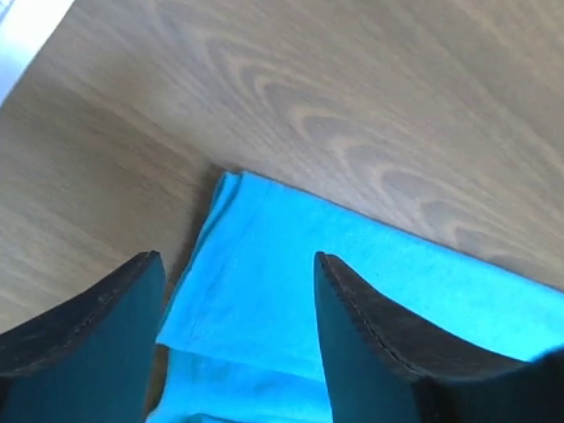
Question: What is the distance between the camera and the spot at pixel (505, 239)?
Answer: 259 mm

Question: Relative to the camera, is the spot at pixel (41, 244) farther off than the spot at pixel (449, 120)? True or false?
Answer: false

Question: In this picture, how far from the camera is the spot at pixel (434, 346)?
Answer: 84 mm

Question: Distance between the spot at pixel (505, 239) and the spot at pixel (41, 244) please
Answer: 215 mm

